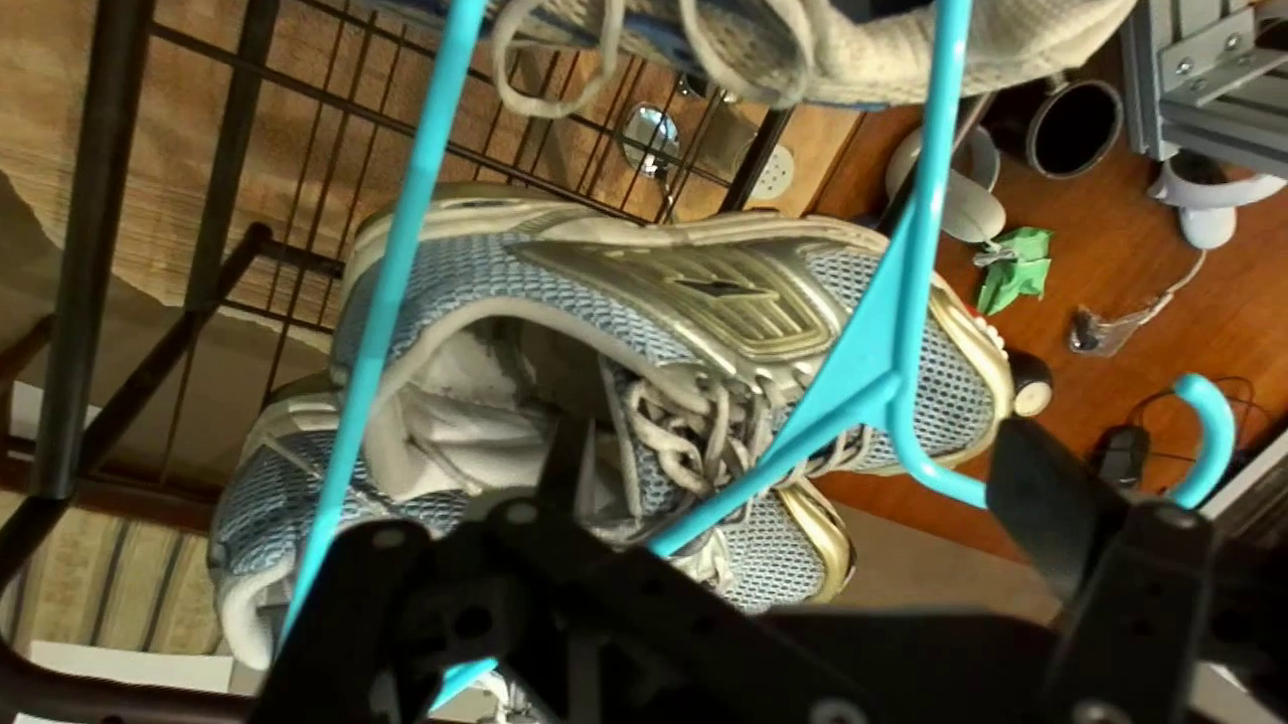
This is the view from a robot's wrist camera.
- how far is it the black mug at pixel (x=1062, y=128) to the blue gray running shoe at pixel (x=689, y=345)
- 50.9 cm
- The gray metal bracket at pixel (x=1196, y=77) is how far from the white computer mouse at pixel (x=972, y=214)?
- 23.4 cm
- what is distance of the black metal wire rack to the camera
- 57.8 cm
